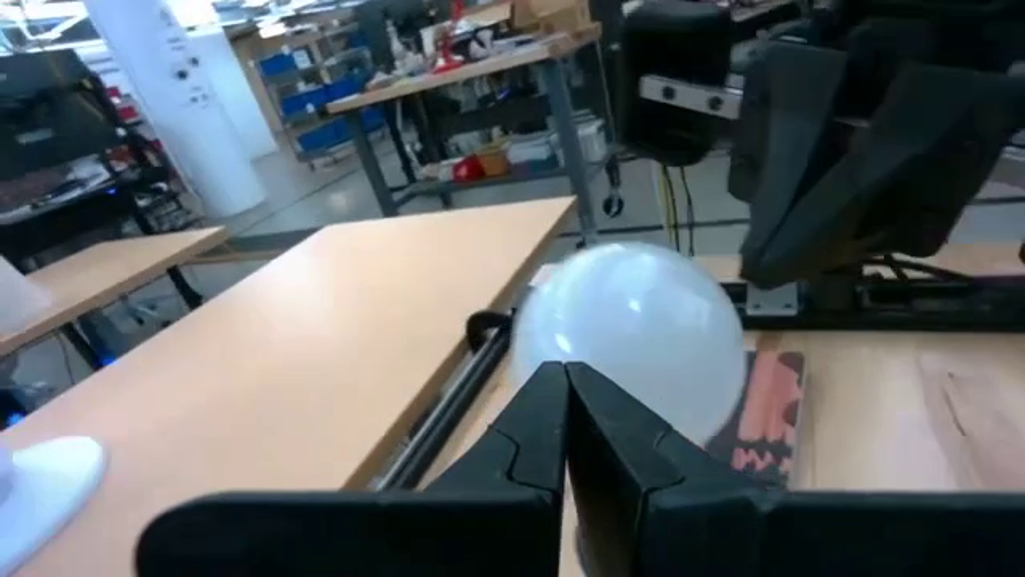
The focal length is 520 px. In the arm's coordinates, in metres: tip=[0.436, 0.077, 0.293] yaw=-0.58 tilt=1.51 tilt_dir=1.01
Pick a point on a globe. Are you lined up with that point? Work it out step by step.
Globe: pixel (631, 327)
Spot straight below the gripper: below the picture
Gap right in the picture: about 0.018 m
Gap up in the picture: about 0.020 m
Picture right, in the arm's axes = (cos(yaw), sin(yaw)) = (cos(-0.58), sin(-0.58)) = (0.836, -0.548)
Picture up, in the arm's axes = (-sin(yaw), cos(yaw)) = (0.548, 0.836)
Move = gap right * picture right + gap up * picture up = 0.018 * (0.836, -0.548) + 0.020 * (0.548, 0.836) = (0.026, 0.007) m
Goal = tip + move = (0.436, 0.077) + (0.026, 0.007) = (0.462, 0.084) m
Distance to move = sqrt(0.026^2 + 0.007^2) = 0.027 m
Lined up (within 0.02 m)? 0.027 >= 0.02, so no
